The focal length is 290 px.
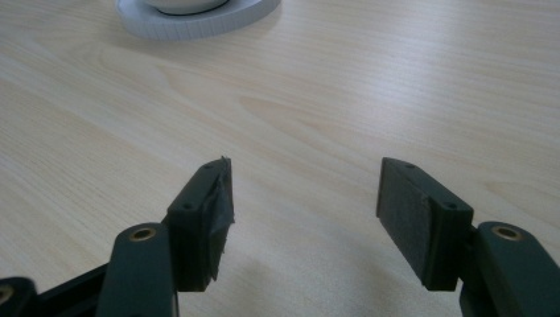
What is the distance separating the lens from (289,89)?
197 mm

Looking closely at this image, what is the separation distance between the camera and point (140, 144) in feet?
0.574

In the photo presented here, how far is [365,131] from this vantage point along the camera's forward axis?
0.167 meters

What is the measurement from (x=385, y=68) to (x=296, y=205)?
12.6 centimetres

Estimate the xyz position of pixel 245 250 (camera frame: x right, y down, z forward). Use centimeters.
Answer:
(-1.6, 4.1, 12.9)

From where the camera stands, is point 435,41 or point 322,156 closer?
point 322,156

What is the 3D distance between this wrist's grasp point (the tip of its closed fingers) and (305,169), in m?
0.041

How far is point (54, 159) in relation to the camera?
0.570ft

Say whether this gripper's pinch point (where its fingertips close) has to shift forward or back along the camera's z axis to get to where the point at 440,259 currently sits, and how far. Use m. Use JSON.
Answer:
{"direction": "back", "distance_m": 0.044}

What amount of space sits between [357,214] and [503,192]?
0.070 meters

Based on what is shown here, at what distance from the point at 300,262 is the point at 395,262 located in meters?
0.040

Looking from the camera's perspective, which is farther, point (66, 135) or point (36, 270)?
point (66, 135)

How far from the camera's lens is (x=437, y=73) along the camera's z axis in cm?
19.4

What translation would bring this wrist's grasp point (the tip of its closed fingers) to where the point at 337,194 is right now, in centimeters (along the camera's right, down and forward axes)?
(2.0, 1.2, 3.0)

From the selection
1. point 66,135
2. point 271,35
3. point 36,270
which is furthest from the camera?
point 271,35

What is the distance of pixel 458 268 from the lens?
69 millimetres

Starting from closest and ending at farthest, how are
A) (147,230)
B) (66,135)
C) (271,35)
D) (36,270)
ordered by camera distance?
(147,230) → (36,270) → (66,135) → (271,35)

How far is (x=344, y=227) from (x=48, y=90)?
243mm

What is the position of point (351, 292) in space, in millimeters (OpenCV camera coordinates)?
(29, 54, 114)

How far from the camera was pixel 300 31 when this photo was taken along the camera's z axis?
244mm

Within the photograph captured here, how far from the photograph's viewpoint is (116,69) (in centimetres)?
23.3

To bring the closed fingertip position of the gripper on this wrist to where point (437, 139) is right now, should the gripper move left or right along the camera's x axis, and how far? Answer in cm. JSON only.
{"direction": "right", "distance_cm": 7.9}

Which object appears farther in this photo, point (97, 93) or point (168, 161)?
point (97, 93)

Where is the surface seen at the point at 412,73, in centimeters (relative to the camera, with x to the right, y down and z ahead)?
(9.1, -5.8, 19.6)

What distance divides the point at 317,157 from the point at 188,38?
17.4cm

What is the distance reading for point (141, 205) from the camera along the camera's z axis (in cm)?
14.7

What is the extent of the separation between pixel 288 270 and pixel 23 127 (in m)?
0.205
